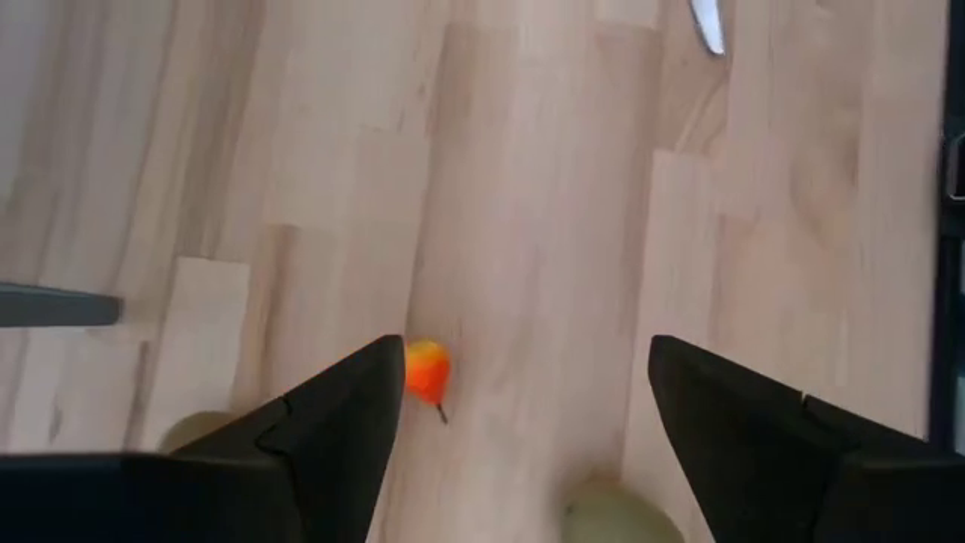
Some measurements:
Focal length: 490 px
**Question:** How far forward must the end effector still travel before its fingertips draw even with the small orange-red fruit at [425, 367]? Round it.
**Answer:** Roughly 0.13 m

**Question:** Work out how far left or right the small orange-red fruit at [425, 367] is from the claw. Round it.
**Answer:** Left 0.04 m

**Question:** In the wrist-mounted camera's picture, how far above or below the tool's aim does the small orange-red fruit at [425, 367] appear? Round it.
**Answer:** Down 0.08 m

